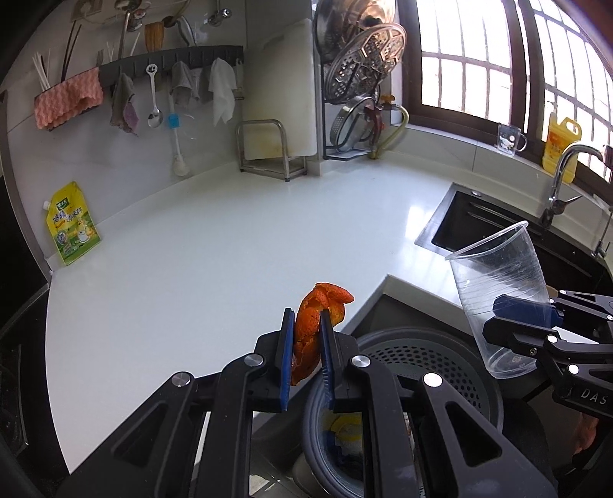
(1) Checking: how far is pixel column 321, row 253 from my camera right now?
1) 146.7 cm 2) 34.0 cm 3) 70.6 cm 4) 304.7 cm
Solution: 2
(2) nearer the camera? the worktop near column 191, row 249 or pixel column 196, row 176
1) pixel column 196, row 176 2) the worktop near column 191, row 249
Solution: 2
(3) So how far away from us is pixel column 107, row 240 in this picture?
1) 76.1 cm 2) 12.4 cm 3) 41.5 cm 4) 22.7 cm
Solution: 3
(4) What's the range from the camera to pixel column 209, row 123?
1) 56.1 cm 2) 28.5 cm
Solution: 1
(5) Which is further into the scene, pixel column 415, row 208 or pixel column 421, row 257?
1) pixel column 415, row 208 2) pixel column 421, row 257
Solution: 1
